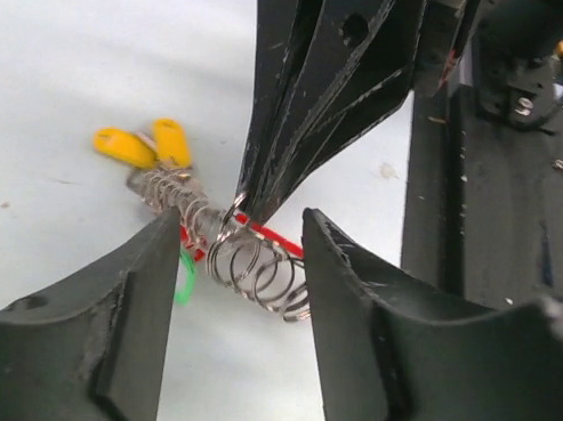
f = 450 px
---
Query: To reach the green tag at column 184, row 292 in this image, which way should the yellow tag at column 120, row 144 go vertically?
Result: down
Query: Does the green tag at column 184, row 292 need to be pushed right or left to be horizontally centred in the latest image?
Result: right
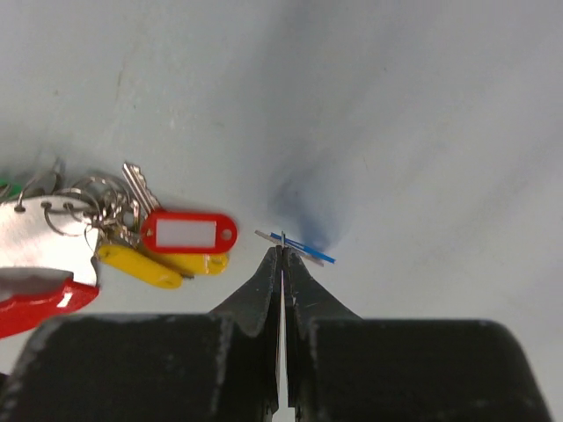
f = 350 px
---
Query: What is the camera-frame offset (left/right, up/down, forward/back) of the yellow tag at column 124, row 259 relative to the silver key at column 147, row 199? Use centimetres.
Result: 1.4cm to the left / 3.1cm down / 0.4cm forward
